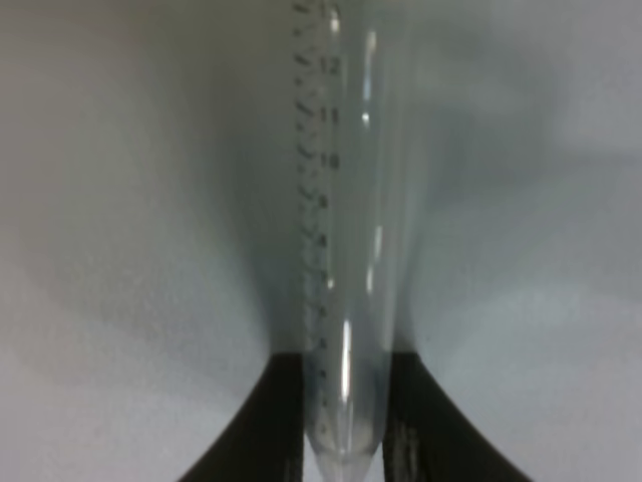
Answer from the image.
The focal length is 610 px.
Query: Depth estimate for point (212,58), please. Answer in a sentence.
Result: Point (212,58) is at a depth of 3.6 inches.
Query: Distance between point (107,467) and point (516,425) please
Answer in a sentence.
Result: Point (107,467) and point (516,425) sit about 3.0 inches from each other.
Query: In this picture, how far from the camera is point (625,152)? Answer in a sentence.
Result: The camera sees point (625,152) at a depth of 3.8 inches.
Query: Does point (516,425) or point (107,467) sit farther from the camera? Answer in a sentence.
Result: From the camera's viewpoint, the farther of point (516,425) and point (107,467) is point (516,425).
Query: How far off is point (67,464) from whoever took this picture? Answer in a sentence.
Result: Seen from the camera, point (67,464) lies at a depth of 3.3 inches.
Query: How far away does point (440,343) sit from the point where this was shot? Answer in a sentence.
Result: Point (440,343) lies at roughly 4.5 inches from the camera.
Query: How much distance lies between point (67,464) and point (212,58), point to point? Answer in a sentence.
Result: Point (67,464) and point (212,58) are 2.4 inches apart.
